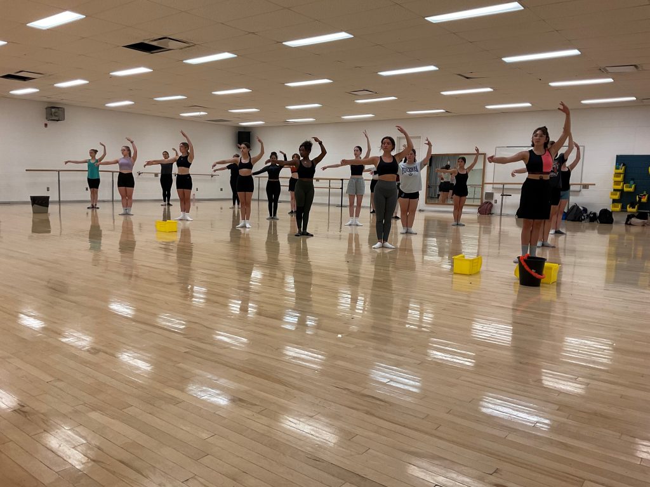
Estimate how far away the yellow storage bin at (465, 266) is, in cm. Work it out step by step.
Endpoints: (452, 264), (482, 264)
Real size ≈ 30.8 cm
Apparent size = 482 − 452 = 30 px
Focal length ≈ 500 px
Depth = focal length × real size ÷ apparent size = 500 × 30.8 ÷ 30 = 513.3 cm
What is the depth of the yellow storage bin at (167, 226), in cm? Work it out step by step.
Endpoints: (155, 226), (177, 226)
Real size ≈ 37.2 cm
Apparent size = 177 − 155 = 22 px
Depth = focal length × real size ÷ apparent size = 500 × 37.2 ÷ 22 = 845.5 cm
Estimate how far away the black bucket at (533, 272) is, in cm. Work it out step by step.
Endpoints: (531, 256), (531, 286)
Real size ≈ 28.6 cm
Apparent size = 286 − 256 = 30 px
Depth = focal length × real size ÷ apparent size = 500 × 28.6 ÷ 30 = 476.7 cm
